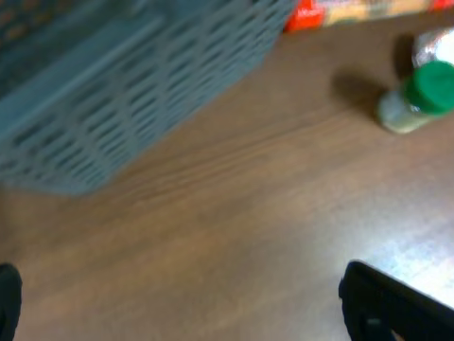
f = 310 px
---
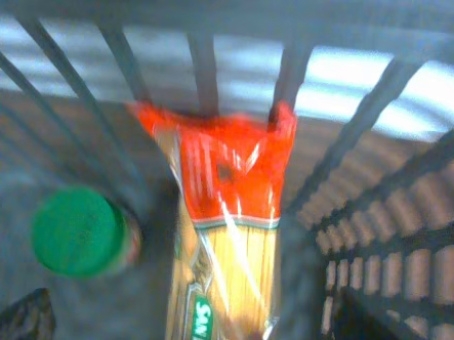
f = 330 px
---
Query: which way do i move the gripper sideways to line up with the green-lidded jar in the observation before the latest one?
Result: right
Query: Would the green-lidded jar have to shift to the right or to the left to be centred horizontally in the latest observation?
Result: right
